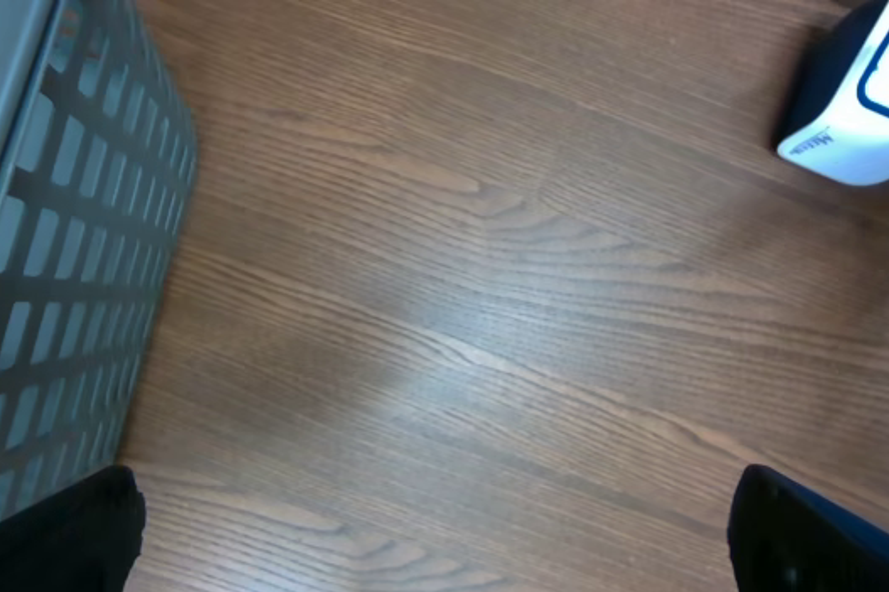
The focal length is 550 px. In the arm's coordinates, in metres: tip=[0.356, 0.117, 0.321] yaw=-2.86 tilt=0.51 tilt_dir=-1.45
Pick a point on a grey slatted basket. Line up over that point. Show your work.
Grey slatted basket: pixel (32, 171)
Going straight down, the gripper lands at: (369, 368)
Error right in the picture ≈ -0.122 m
Error up in the picture ≈ 0.083 m
Picture right, in the arm's axes = (cos(yaw), sin(yaw)) = (cos(-2.86), sin(-2.86)) = (-0.961, -0.278)
Picture up, in the arm's axes = (-sin(yaw), cos(yaw)) = (0.278, -0.961)
Move = error right · picture right + error up · picture up = -0.122 · (-0.961, -0.278) + 0.083 · (0.278, -0.961) = (0.140, -0.046) m
Goal = tip + move = (0.356, 0.117) + (0.140, -0.046) = (0.496, 0.071) m
Distance to move = √(0.140² + (-0.046)²) = 0.147 m
Lined up already (within 0.02 m)? 0.147 ≥ 0.02, so no
